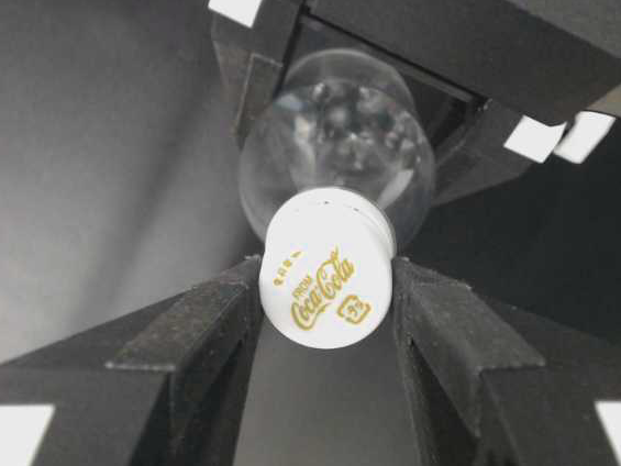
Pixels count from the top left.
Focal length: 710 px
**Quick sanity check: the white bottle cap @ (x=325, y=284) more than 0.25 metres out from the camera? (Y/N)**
N.

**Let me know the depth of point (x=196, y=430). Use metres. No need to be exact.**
0.12 metres.

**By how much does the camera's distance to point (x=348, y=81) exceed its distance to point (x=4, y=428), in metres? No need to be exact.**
0.14 metres.

